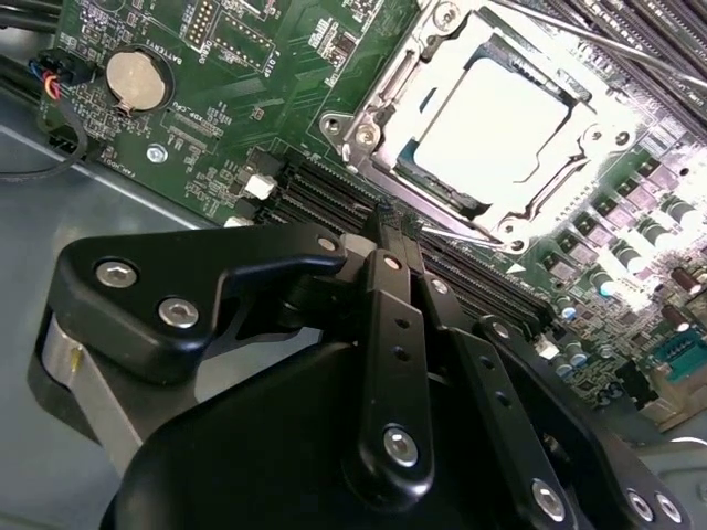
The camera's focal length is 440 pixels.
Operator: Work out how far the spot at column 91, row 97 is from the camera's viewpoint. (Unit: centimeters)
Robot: That's 16 cm.
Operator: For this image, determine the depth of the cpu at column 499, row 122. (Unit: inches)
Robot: 6 in or so.
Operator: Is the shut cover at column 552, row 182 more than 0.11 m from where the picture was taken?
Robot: yes
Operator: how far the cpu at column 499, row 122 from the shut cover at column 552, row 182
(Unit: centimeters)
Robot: Roughly 4 cm in a straight line.
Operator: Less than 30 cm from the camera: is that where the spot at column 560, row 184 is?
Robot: yes
